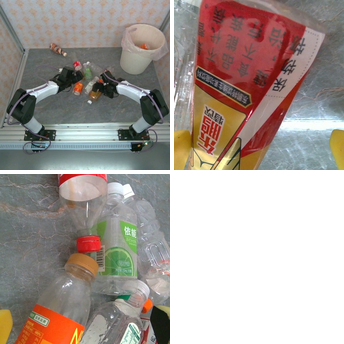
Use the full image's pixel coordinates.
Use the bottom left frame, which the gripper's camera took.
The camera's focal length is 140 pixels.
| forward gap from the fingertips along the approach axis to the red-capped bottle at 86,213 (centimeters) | 11.2 |
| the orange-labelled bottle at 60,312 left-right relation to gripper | left |
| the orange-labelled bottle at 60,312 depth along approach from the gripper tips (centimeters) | 2.5 |
